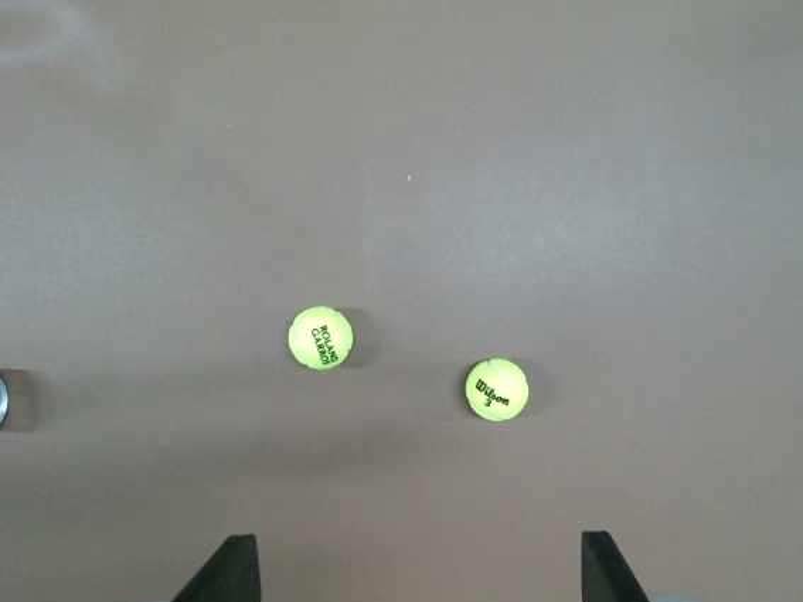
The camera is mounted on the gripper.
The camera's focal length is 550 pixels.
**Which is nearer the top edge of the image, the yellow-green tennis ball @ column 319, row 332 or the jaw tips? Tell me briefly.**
The yellow-green tennis ball @ column 319, row 332 is closer to the top edge than the jaw tips.

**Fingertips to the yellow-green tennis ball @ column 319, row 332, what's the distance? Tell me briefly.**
Estimated at 432 millimeters.

